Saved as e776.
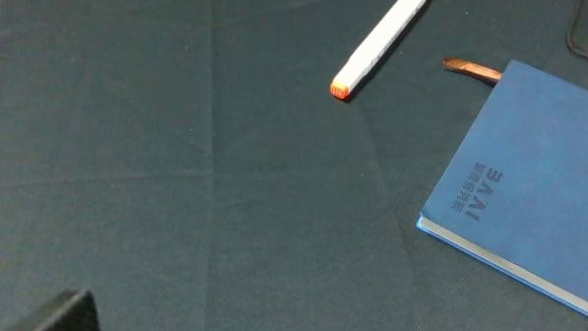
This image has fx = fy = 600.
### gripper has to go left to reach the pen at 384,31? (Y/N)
N

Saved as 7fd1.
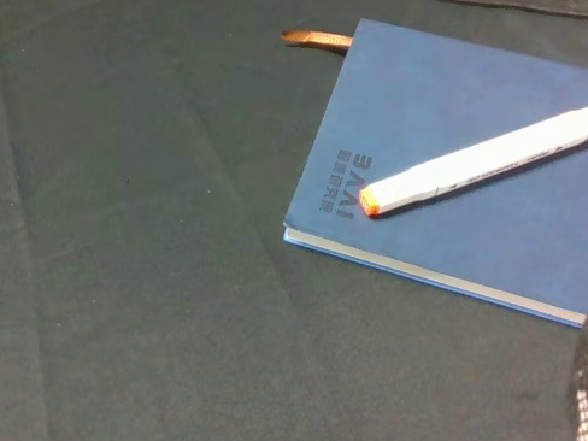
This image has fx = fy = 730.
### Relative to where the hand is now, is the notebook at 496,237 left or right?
Right

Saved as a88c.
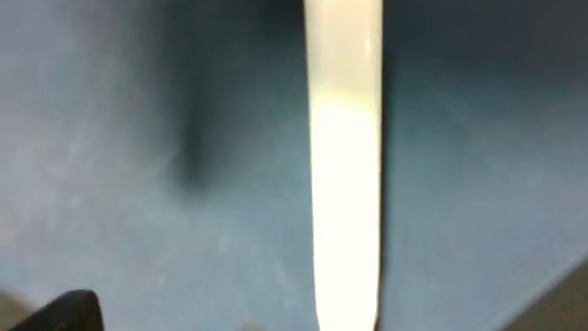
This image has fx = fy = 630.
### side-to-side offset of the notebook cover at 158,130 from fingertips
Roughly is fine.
Left by 5 cm

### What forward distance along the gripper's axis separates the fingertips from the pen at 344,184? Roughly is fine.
3 cm

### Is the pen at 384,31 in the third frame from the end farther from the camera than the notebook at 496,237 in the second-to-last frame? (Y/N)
Y

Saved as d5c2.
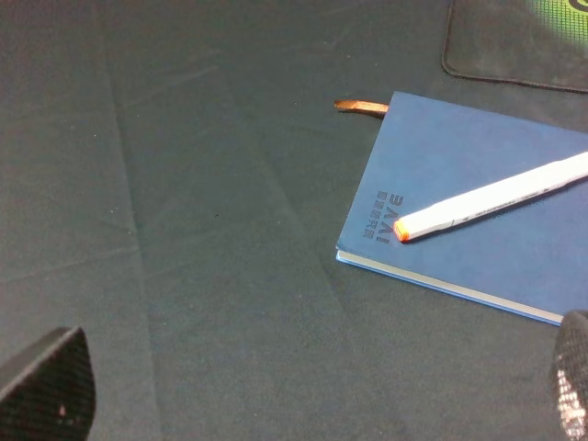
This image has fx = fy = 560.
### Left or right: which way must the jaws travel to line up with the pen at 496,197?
Right

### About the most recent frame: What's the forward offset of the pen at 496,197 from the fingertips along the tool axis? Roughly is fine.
26 cm

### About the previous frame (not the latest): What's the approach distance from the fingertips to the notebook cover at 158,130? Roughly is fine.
4 cm

